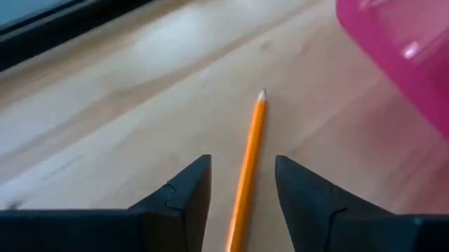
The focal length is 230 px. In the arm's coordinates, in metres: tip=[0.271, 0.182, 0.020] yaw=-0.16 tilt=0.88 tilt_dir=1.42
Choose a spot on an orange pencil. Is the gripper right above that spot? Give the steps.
Orange pencil: at (247, 164)
Spot straight below the gripper: (244, 182)
Gap right in the image ≈ 0.001 m
Gap up in the image ≈ 0.010 m
Image right, in the arm's axes = (cos(yaw), sin(yaw)) = (cos(-0.16), sin(-0.16)) = (0.987, -0.159)
Image up, in the arm's axes = (-sin(yaw), cos(yaw)) = (0.159, 0.987)
Move = gap right × image right + gap up × image up = 0.001 × (0.987, -0.159) + 0.010 × (0.159, 0.987) = (0.003, 0.010) m
New position = tip + move = (0.271, 0.182) + (0.003, 0.010) = (0.274, 0.192) m
Distance to move = √(0.003² + 0.010²) = 0.010 m
Lined up (within 0.02 m)? 0.010 < 0.02, so yes
